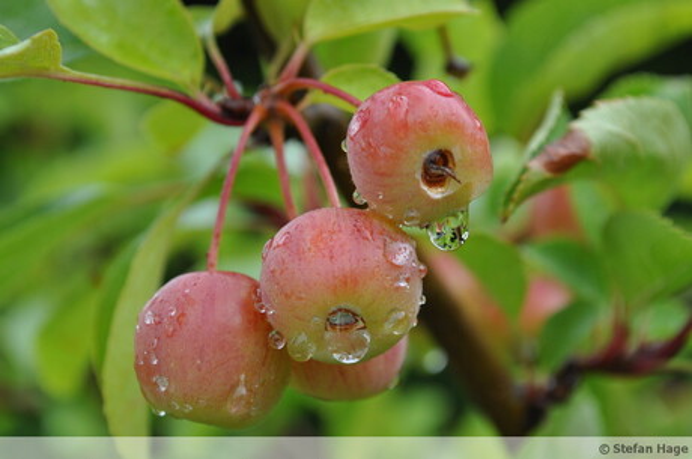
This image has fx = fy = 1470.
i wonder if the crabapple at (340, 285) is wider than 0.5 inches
Yep

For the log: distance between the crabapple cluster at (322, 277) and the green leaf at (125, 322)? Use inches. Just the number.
2

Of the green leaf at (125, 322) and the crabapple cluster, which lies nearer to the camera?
crabapple cluster

